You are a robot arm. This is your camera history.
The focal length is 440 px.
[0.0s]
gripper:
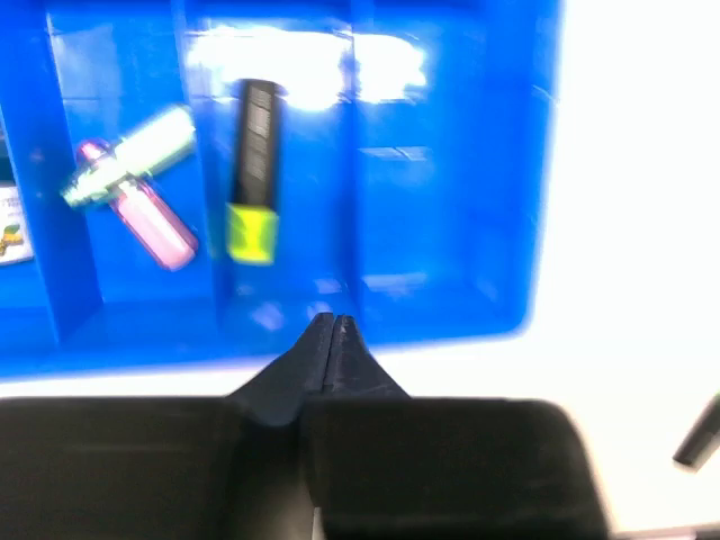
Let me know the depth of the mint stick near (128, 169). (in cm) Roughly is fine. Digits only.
24
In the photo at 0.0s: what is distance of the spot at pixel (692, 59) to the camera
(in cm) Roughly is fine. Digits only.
30
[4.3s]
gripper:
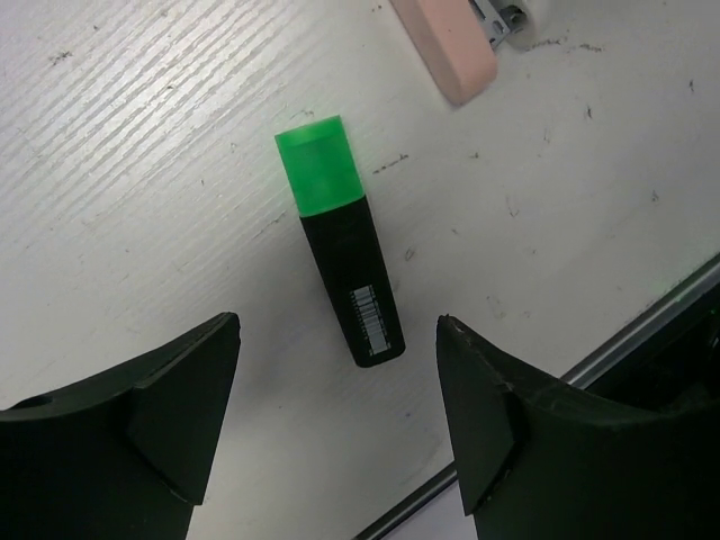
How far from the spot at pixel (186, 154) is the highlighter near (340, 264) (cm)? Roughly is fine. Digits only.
7
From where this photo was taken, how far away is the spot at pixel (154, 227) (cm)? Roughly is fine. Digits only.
17
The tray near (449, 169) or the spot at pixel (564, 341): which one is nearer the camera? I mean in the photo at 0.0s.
tray near (449, 169)
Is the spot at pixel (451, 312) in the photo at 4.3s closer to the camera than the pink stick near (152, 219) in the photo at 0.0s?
yes
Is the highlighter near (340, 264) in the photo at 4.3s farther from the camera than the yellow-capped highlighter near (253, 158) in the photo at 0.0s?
no
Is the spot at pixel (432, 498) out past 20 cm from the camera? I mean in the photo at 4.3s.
yes
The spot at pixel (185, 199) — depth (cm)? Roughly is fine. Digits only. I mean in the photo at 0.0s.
27
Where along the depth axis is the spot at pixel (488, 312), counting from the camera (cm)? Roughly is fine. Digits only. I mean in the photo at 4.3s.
21
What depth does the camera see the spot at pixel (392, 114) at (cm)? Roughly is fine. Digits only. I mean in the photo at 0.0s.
27
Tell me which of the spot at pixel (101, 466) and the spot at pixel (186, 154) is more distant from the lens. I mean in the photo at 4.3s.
spot at pixel (186, 154)
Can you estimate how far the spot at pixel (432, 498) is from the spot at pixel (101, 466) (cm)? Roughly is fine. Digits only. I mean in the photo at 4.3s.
21
